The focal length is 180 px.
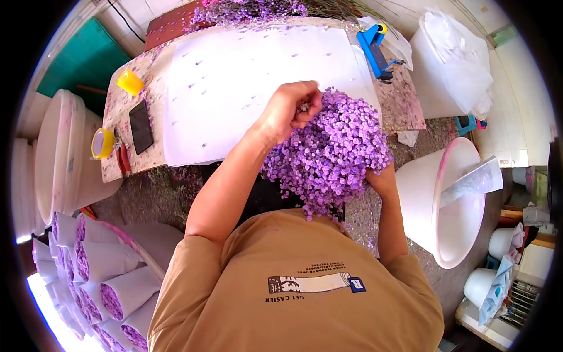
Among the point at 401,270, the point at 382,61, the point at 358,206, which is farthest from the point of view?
the point at 358,206

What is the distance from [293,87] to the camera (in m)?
0.229

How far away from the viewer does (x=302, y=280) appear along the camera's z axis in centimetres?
22.7

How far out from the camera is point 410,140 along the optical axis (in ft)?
3.817

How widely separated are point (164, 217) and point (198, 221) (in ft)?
3.288

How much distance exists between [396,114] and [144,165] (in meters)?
0.815

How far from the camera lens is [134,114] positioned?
123.0 cm

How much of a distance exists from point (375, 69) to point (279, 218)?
0.562 meters

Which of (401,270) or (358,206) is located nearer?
(401,270)

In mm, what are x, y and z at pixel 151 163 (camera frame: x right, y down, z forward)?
(-391, -57, 409)

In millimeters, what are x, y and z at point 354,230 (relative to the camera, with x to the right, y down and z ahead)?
(461, 326, 1162)

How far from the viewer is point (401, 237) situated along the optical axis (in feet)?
1.212

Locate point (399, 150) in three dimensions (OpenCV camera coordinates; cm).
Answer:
(88.3, -25.3, 120.9)

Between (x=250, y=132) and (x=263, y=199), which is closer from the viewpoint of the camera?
(x=250, y=132)

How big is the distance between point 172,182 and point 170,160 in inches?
26.73

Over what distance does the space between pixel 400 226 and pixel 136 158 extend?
758 mm

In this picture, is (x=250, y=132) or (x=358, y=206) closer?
(x=250, y=132)

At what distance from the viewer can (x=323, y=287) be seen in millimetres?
214

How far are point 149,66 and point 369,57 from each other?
30.81 inches

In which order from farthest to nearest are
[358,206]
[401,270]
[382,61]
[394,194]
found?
[358,206] → [382,61] → [394,194] → [401,270]

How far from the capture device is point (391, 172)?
34.6 cm

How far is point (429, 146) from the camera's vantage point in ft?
4.205

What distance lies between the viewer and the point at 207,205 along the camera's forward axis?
0.280 m
